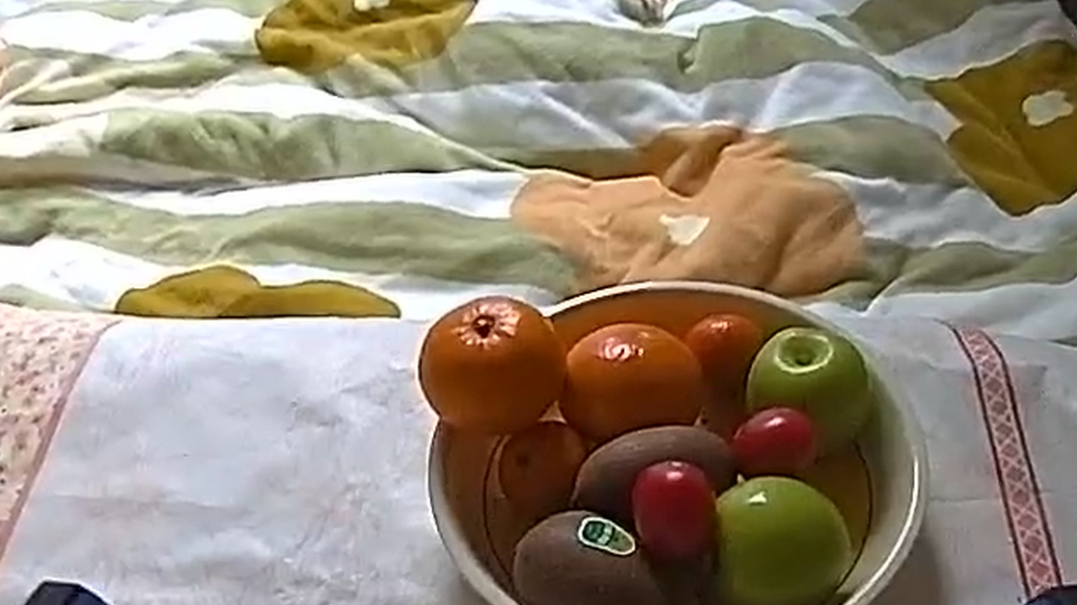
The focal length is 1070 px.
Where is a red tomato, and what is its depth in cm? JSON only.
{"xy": [782, 438], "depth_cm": 39.8}
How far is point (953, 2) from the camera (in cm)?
104.7
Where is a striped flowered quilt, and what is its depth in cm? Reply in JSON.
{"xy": [801, 81], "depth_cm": 93.8}
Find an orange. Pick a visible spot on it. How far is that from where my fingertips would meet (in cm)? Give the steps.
Where the fingertips would meet: pixel (565, 589), depth ~ 12.9 cm
Orange: pixel (626, 373), depth ~ 42.8 cm
Forward = object depth - fingertip depth = 42.8 - 12.9 = 29.9 cm
Right of the fingertips ~ 2.7 cm
Down from the fingertips ~ -0.5 cm
Straight-line distance = sqrt(forward**2 + right**2 + down**2) = sqrt(29.9**2 + 2.7**2 + (-0.5)**2) = 30.0 cm
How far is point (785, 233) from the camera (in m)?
0.82
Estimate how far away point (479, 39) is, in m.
1.00
